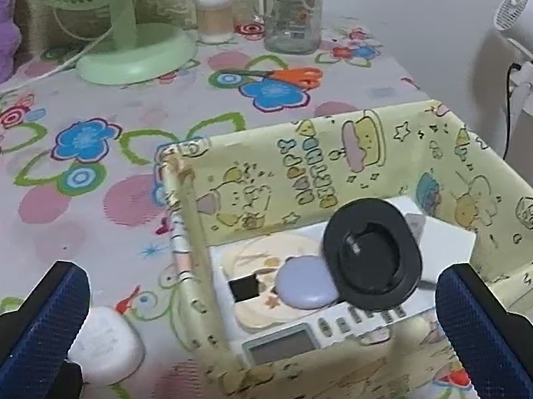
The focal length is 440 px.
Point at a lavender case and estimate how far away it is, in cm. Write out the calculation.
Location: (304, 283)
Edges: (274, 290), (331, 276)
Span in the image = √((331 - 274)² + (290 - 276)²) = 59 px
True span ≈ 3.6 cm
Distance = focal length · true span / span in the image = 440 · 3.6 / 59 = 26.8 cm
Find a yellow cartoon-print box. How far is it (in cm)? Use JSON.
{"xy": [514, 219], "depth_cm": 22.3}
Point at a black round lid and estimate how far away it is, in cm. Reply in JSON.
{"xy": [371, 251], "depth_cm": 25.0}
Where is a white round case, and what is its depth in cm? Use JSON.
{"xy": [108, 350], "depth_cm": 22.7}
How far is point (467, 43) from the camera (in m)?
0.781
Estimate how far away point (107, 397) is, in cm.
22.0
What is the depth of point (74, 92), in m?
0.529
